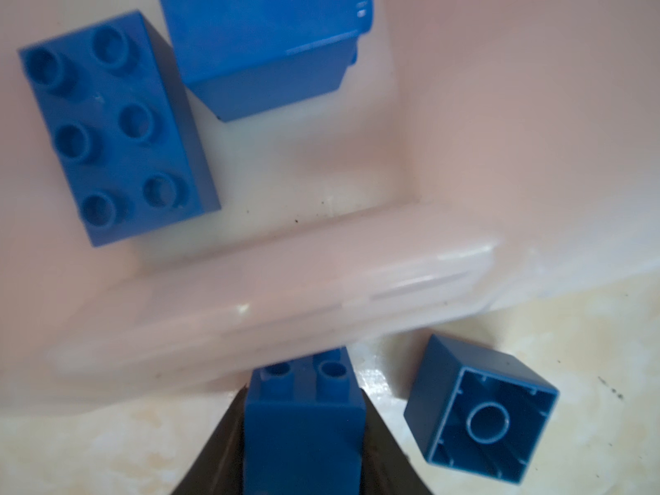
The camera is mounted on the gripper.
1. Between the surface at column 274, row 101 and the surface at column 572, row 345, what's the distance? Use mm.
About 133 mm
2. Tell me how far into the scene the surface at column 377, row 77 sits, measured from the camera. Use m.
About 0.086 m
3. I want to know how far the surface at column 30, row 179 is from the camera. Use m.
About 0.080 m
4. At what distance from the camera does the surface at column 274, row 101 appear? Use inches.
About 3.1 in
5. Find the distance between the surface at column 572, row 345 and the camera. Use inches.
About 4.4 in
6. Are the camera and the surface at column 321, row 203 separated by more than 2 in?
Yes
